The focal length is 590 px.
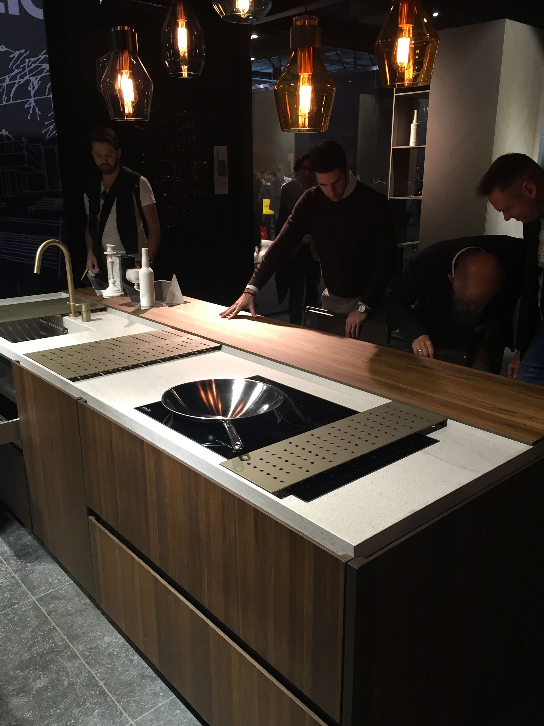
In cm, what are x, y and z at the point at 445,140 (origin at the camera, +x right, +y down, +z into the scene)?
(148, -189, 505)

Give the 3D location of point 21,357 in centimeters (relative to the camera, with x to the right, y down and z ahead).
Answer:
(-88, -2, 208)

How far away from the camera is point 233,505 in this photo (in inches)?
48.1

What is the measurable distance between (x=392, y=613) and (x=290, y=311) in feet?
14.0

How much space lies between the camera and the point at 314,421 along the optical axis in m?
1.51

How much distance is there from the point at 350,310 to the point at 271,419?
1786mm

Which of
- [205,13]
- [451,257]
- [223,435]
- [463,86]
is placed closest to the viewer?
[223,435]

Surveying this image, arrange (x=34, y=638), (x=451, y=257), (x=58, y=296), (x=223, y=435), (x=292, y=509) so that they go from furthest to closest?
(x=58, y=296), (x=451, y=257), (x=34, y=638), (x=223, y=435), (x=292, y=509)

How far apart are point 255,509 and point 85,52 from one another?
135 inches

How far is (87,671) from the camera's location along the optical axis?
1.79 m

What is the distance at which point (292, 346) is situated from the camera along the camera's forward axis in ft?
7.00

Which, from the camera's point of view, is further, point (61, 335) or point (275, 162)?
point (275, 162)

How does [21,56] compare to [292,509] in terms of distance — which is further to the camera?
[21,56]

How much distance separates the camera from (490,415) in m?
1.50

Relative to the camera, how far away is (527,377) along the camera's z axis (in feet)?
7.31

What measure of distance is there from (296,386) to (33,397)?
37.1 inches

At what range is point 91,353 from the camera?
208cm

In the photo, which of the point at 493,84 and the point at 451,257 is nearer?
the point at 451,257

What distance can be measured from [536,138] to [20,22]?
13.0 ft

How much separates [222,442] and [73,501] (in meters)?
0.81

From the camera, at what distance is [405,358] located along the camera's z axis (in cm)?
203

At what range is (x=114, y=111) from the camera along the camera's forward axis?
2.15 meters

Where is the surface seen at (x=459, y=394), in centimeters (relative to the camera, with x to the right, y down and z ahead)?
(53, 9, 168)
